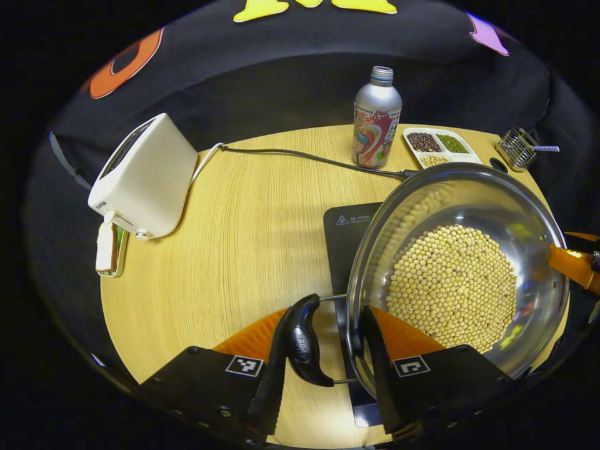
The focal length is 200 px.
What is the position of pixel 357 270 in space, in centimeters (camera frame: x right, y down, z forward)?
(3.8, 3.5, 12.7)

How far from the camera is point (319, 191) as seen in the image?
0.262 metres

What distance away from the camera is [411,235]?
0.172 m

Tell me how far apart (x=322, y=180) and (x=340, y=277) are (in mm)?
152

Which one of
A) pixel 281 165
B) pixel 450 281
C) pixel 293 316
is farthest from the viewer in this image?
pixel 281 165

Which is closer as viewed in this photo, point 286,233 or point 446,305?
point 446,305

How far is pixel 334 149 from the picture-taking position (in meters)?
0.301

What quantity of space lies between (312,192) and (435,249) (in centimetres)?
17.3

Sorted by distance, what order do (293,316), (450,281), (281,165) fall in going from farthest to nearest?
(281,165) > (450,281) > (293,316)

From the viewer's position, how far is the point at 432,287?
0.510ft

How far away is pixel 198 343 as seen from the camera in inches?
7.39

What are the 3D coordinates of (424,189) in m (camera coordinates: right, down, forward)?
(0.101, -0.034, 0.138)

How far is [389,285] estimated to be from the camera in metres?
0.166

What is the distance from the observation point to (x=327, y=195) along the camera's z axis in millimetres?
257

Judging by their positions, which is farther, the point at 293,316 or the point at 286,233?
the point at 286,233

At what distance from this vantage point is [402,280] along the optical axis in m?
0.166

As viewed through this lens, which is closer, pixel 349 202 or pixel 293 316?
pixel 293 316

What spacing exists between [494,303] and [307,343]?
21.1 centimetres

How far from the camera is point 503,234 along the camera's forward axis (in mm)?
144

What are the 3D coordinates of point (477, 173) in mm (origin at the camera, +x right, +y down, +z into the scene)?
(156, -56, 122)

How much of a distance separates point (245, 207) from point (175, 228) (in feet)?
0.426

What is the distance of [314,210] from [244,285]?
0.134 metres

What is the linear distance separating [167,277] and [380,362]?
290mm
